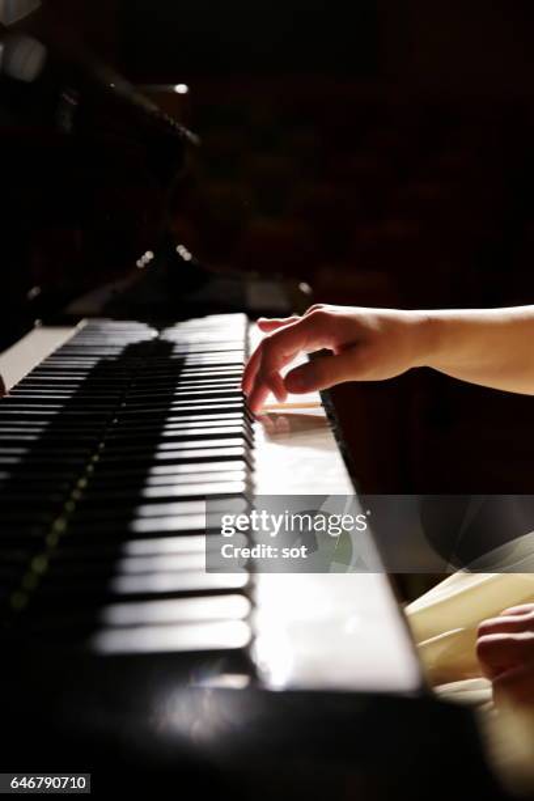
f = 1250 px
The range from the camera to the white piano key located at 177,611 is 79.0 centimetres.
